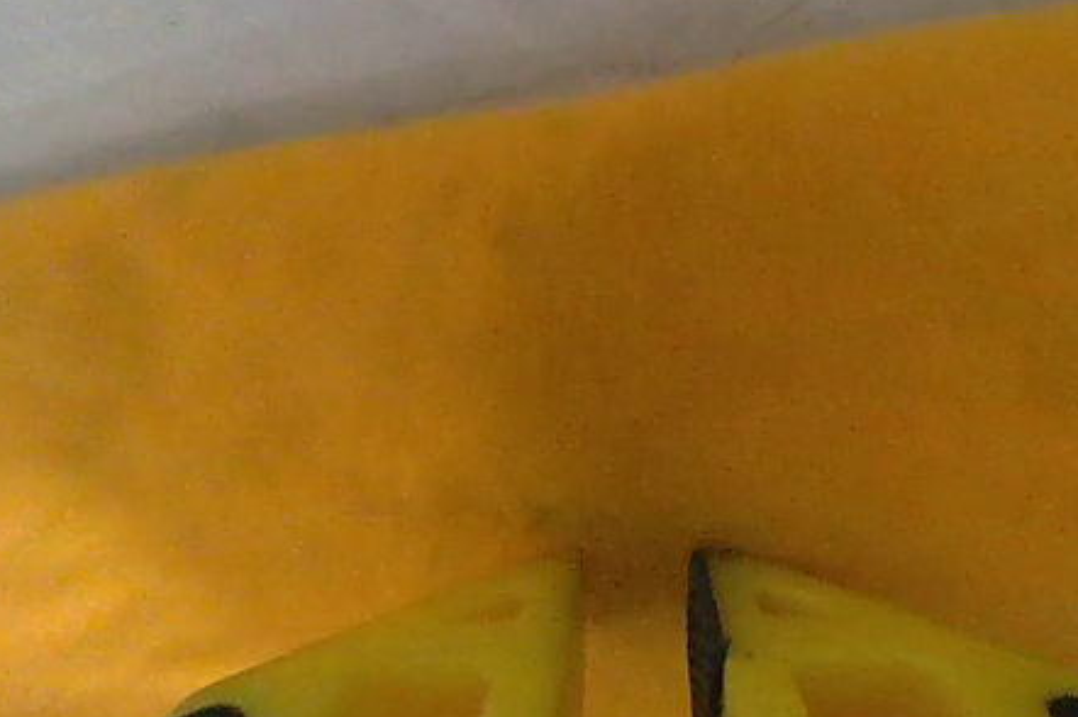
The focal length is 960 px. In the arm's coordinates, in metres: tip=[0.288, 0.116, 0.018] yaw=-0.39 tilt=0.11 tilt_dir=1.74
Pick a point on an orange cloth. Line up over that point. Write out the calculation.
Orange cloth: at (1006, 325)
Where the gripper would land: (638, 603)
Gap right in the picture ≈ 0.031 m
Gap up in the picture ≈ 0.030 m
Picture right, in the arm's axes = (cos(yaw), sin(yaw)) = (cos(-0.39), sin(-0.39)) = (0.925, -0.380)
Picture up, in the arm's axes = (-sin(yaw), cos(yaw)) = (0.380, 0.925)
Move = gap right × picture right + gap up × picture up = 0.031 × (0.925, -0.380) + 0.030 × (0.380, 0.925) = (0.040, 0.016) m
New position = tip + move = (0.288, 0.116) + (0.040, 0.016) = (0.328, 0.132) m
Distance to move = √(0.040² + 0.016²) = 0.043 m
Lined up to begin with (within 0.02 m)? 0.043 ≥ 0.02, so no
